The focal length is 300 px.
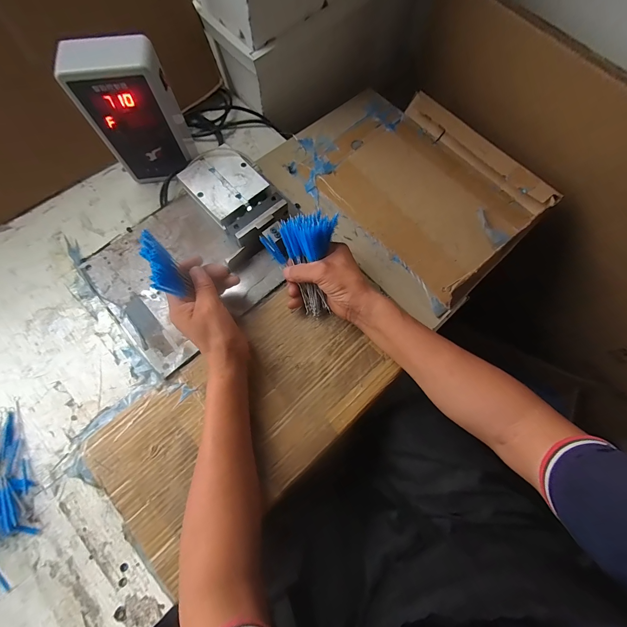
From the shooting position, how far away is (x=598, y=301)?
0.66 metres

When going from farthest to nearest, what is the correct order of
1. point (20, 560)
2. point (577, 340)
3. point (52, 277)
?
point (577, 340), point (52, 277), point (20, 560)

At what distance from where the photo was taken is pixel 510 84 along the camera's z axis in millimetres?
533

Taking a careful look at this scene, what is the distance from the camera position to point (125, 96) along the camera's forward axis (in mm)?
382

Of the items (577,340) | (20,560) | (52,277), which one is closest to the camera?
(20,560)

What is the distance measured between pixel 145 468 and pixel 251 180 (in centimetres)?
42.7

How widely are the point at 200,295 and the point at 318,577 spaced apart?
387mm

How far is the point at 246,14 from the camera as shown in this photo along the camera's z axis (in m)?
0.42

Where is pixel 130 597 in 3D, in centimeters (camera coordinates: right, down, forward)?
(-21.2, 32.9, 34.9)

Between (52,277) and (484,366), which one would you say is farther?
(52,277)

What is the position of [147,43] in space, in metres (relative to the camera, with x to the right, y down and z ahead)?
(-0.202, -0.328, 0.366)

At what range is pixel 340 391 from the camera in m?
0.42

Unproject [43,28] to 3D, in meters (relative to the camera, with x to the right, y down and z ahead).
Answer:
(-0.363, -0.383, 0.405)

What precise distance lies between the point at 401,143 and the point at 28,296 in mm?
672

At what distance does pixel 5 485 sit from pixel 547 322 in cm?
112.0

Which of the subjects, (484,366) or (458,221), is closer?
(484,366)

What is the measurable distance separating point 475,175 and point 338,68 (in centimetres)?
46.0

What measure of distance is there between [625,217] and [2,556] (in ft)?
3.30

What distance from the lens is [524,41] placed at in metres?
0.46

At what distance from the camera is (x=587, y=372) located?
0.82 m

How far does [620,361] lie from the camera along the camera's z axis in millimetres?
716

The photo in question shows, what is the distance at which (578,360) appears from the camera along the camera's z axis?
0.81 meters
